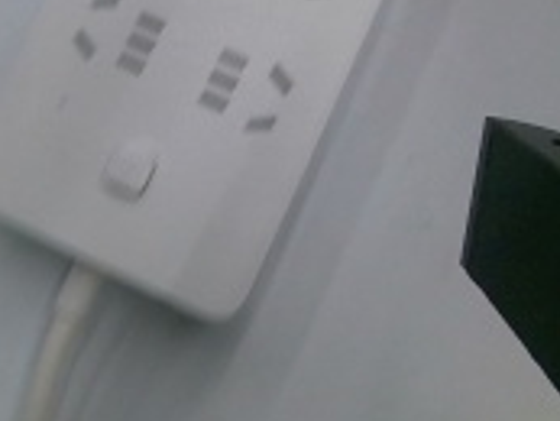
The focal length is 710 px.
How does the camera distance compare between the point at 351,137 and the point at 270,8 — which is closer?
the point at 270,8

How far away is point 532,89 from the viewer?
23.1 cm

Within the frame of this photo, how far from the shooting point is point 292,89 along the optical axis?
0.193m

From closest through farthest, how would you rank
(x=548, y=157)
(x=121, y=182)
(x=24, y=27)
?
(x=548, y=157), (x=121, y=182), (x=24, y=27)

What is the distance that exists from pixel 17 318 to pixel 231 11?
11.1 cm

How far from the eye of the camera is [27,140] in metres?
0.181

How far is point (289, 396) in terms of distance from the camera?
21.5 cm

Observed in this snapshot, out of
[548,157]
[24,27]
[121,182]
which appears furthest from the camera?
[24,27]

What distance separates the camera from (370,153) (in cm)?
22.2

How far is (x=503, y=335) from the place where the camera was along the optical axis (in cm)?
22.4

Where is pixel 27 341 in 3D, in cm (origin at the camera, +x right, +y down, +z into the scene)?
(-7.6, 4.0, 20.7)

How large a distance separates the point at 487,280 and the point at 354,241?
0.099 metres

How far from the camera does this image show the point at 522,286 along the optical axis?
0.105 meters

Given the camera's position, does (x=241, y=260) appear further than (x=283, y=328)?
No

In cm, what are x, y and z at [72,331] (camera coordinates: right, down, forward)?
(-6.0, 3.5, 19.9)

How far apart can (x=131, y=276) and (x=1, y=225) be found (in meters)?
0.054

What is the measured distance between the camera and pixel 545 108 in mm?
231

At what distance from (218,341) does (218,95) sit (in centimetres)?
7.4

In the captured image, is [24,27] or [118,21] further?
[24,27]

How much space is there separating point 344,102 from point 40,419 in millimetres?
132

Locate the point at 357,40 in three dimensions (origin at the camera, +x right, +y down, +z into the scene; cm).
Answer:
(2.1, -4.7, 19.6)

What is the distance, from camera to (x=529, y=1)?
232 millimetres
